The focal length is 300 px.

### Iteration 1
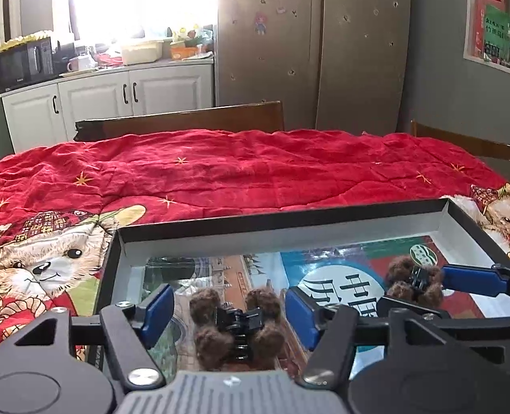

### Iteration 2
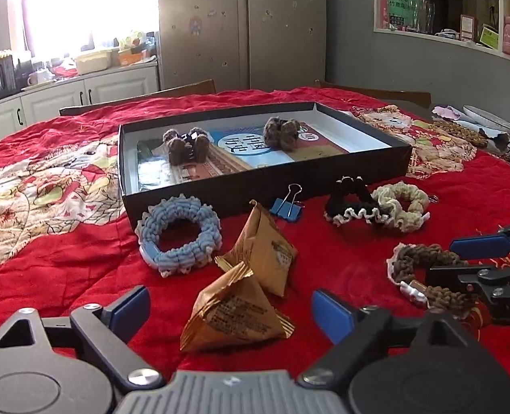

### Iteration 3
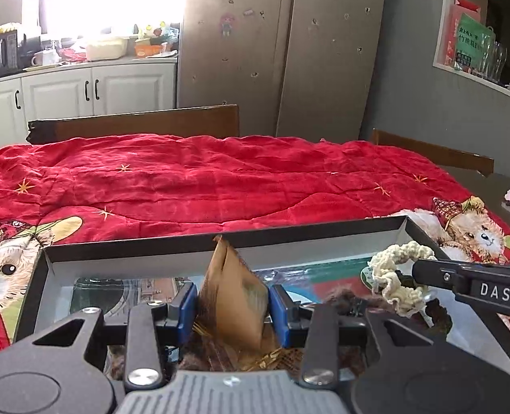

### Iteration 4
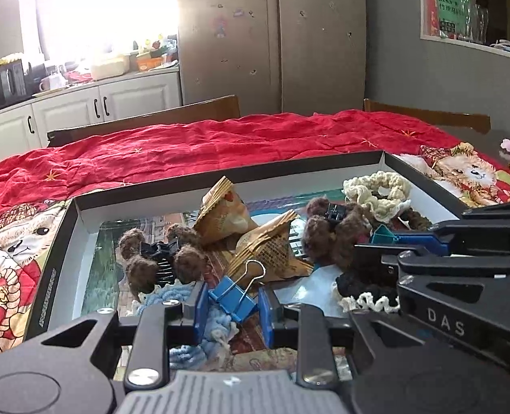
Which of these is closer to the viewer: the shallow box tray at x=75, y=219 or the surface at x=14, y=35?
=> shallow box tray at x=75, y=219
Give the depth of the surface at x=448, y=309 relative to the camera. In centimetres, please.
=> 8.8
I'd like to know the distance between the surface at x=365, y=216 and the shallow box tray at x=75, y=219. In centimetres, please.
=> 23.3
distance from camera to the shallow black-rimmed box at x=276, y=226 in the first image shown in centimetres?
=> 23.6
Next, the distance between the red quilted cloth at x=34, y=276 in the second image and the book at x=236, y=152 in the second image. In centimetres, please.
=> 26.9
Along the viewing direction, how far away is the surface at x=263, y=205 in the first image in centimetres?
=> 31.3
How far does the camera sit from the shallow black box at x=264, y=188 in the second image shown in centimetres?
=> 26.1
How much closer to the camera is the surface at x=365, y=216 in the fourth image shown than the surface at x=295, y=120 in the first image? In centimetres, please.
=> 110.1
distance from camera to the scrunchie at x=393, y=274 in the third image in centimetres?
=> 19.2
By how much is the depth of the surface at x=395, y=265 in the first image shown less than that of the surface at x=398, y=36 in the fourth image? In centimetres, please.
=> 93.0
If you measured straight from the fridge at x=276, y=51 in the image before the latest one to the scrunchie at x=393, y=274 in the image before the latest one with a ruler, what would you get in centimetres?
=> 119.7
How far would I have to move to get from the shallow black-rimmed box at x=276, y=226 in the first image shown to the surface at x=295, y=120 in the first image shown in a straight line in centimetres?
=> 116.4
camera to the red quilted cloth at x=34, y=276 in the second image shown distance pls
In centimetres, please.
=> 18.4
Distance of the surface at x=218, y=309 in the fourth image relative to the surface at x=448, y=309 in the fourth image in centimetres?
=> 11.5
